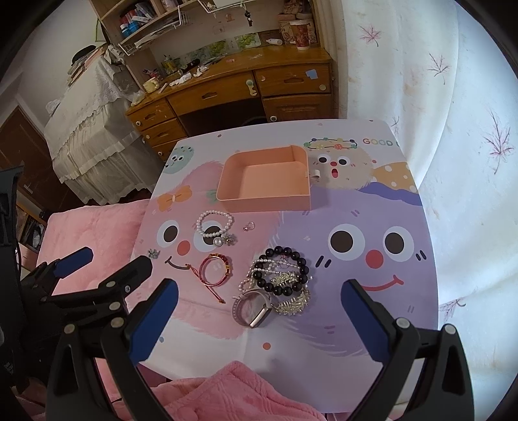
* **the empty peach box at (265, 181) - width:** 7.2 inches.
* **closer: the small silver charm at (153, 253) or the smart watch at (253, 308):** The smart watch.
